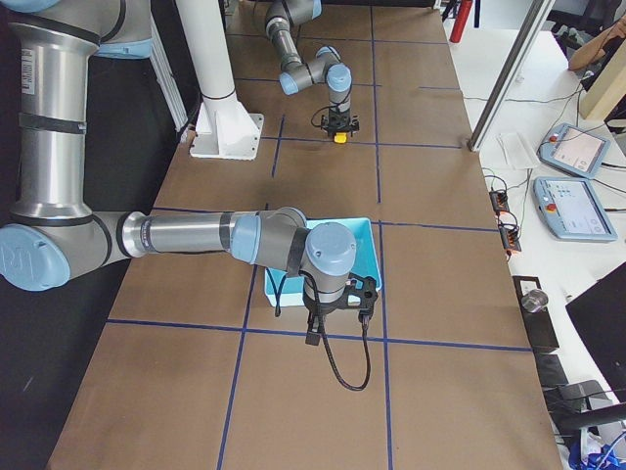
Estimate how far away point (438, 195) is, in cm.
131.2
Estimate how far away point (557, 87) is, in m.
1.867
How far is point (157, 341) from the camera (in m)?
1.006
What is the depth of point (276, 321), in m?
1.037
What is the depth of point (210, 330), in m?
1.024
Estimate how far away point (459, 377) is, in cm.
95.2
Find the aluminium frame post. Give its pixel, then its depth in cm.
(537, 15), 101.7 cm
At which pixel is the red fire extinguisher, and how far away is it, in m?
(461, 18), 2.014 m
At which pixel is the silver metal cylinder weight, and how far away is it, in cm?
(535, 300), 109.1 cm
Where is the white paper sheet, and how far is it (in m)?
(517, 155), 1.564 m
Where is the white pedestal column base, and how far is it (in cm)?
(224, 127), 137.3 cm
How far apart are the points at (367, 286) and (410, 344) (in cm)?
43.9
